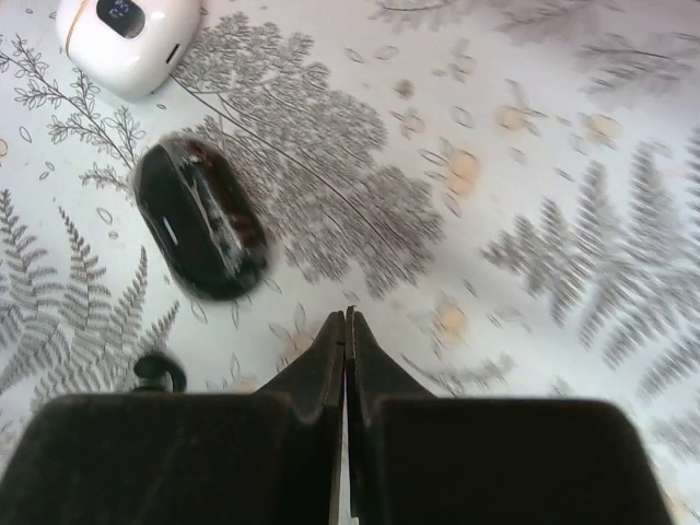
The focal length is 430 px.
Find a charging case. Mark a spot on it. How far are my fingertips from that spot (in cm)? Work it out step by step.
Where the fingertips would meet: pixel (346, 322), depth ≈ 14.9 cm
Charging case: pixel (127, 44), depth ≈ 15.6 cm
Forward = object depth - fingertip depth = 15.6 - 14.9 = 0.7 cm
Right of the fingertips ≈ -8.0 cm
Down from the fingertips ≈ -10.1 cm
Distance = sqrt(forward^2 + right^2 + down^2) = sqrt(0.7^2 + (-8.0)^2 + (-10.1)^2) = 12.9 cm
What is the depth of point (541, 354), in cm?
16.7
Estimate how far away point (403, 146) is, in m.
0.167
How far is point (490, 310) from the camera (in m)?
0.168
